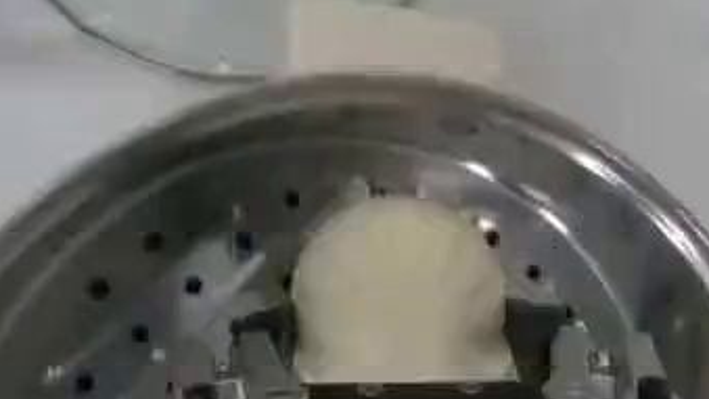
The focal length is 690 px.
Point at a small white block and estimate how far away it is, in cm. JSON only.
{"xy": [387, 36], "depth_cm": 22.9}
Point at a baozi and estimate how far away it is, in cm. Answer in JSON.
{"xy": [398, 287], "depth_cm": 19.4}
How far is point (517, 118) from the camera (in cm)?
21.1
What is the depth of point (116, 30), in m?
0.405
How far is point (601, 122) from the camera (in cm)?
46.6
